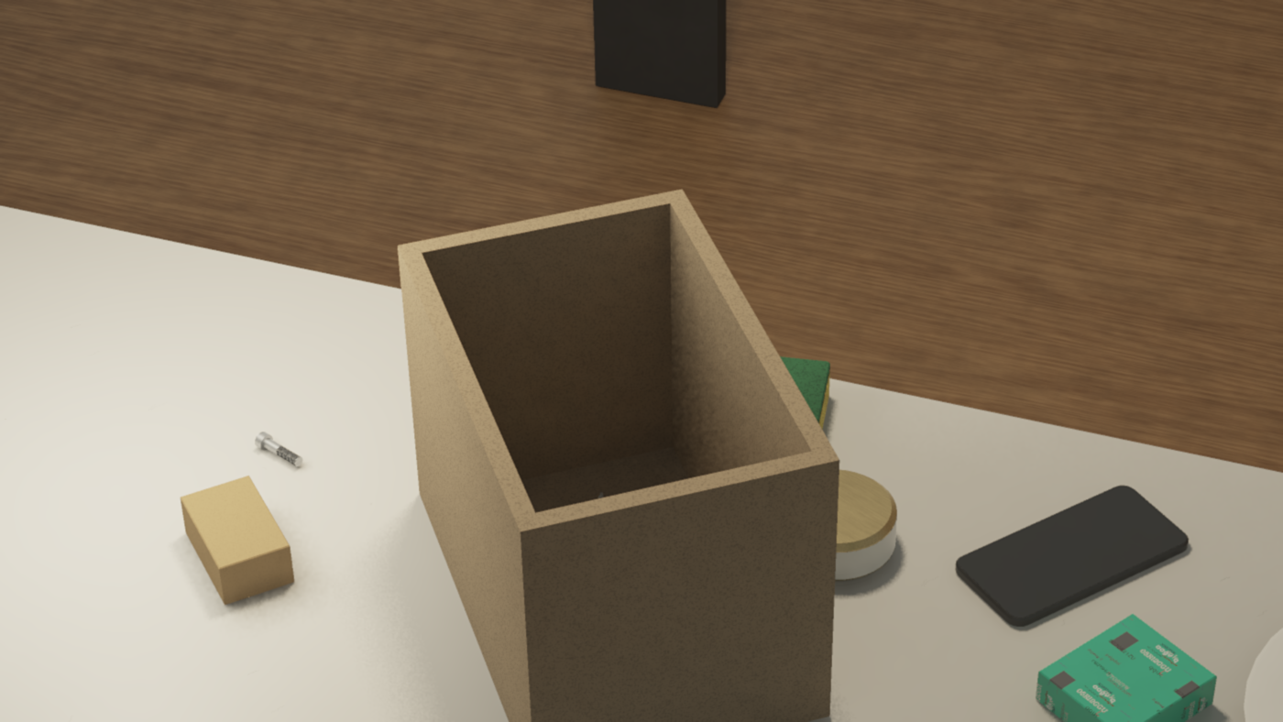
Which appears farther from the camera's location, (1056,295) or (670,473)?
(1056,295)

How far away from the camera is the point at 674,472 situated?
6.531 feet

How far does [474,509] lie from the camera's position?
1763mm

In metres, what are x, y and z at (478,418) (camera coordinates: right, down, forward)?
(-0.100, 0.035, 1.702)

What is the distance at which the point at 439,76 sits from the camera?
3952 mm

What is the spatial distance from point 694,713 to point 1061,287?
6.157ft

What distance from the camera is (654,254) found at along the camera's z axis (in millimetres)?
1900

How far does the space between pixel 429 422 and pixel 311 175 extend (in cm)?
194.1

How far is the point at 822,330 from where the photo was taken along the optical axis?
3.478 metres

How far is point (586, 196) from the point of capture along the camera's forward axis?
12.185 ft

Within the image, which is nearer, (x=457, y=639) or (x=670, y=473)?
(x=457, y=639)

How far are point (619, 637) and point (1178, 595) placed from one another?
425 millimetres

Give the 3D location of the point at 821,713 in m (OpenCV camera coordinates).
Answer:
(0.117, 0.229, 1.799)

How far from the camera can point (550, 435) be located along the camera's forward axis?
6.461 ft

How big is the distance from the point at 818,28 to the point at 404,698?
2362 millimetres

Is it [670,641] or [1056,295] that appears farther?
[1056,295]

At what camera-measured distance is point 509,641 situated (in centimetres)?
173.4
